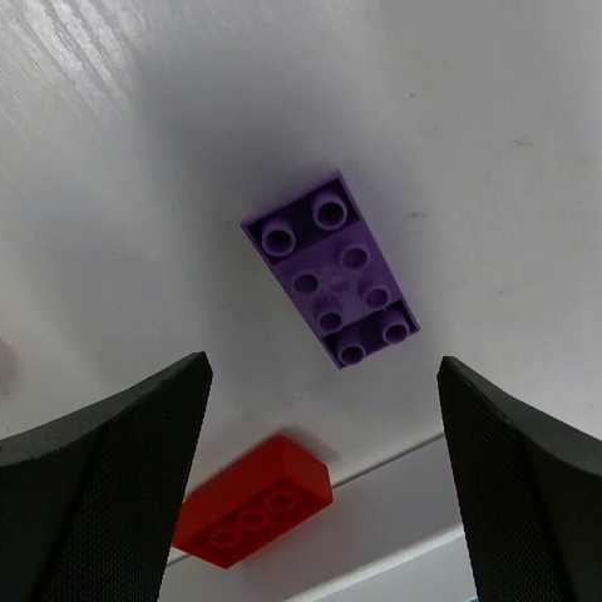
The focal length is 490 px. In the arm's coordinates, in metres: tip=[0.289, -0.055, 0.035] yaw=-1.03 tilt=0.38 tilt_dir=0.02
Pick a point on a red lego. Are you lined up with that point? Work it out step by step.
Red lego: at (271, 489)
Spot straight below the gripper: (316, 342)
Offset right in the image ≈ -0.018 m
Offset up in the image ≈ -0.069 m
Image right, in the arm's axes = (cos(yaw), sin(yaw)) = (cos(-1.03), sin(-1.03)) = (0.515, -0.857)
Image up, in the arm's axes = (-sin(yaw), cos(yaw)) = (0.857, 0.515)
Move = offset right · image right + offset up · image up = -0.018 · (0.515, -0.857) + (-0.069) · (0.857, 0.515) = (-0.068, -0.020) m
Target = tip + move = (0.289, -0.055) + (-0.068, -0.020) = (0.221, -0.075) m
Length of the move = √((-0.068)² + (-0.020)²) = 0.071 m
Lined up (within 0.02 m)? 0.071 ≥ 0.02, so no
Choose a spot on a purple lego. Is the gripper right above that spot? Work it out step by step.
Purple lego: at (315, 241)
Spot straight below the gripper: (316, 342)
Offset right in the image ≈ 0.001 m
Offset up in the image ≈ 0.037 m
Image right, in the arm's axes = (cos(yaw), sin(yaw)) = (cos(-1.03), sin(-1.03)) = (0.515, -0.857)
Image up, in the arm's axes = (-sin(yaw), cos(yaw)) = (0.857, 0.515)
Move = offset right · image right + offset up · image up = 0.001 · (0.515, -0.857) + 0.037 · (0.857, 0.515) = (0.032, 0.018) m
Target = tip + move = (0.289, -0.055) + (0.032, 0.018) = (0.321, -0.037) m
Length of the move = √(0.032² + 0.018²) = 0.037 m
Lined up (within 0.02 m)? 0.037 ≥ 0.02, so no
